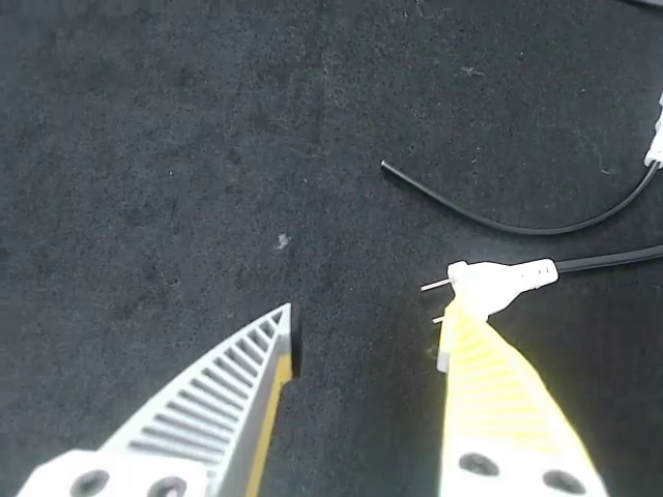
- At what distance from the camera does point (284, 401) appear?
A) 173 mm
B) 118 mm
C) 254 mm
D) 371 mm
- A
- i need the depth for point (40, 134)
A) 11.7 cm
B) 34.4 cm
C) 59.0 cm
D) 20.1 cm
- D
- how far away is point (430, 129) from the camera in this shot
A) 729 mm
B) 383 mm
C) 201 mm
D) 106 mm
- C
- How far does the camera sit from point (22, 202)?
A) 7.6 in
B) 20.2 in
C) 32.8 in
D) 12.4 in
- A
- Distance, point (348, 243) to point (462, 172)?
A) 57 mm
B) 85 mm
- A
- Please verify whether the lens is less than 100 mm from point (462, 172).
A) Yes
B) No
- B
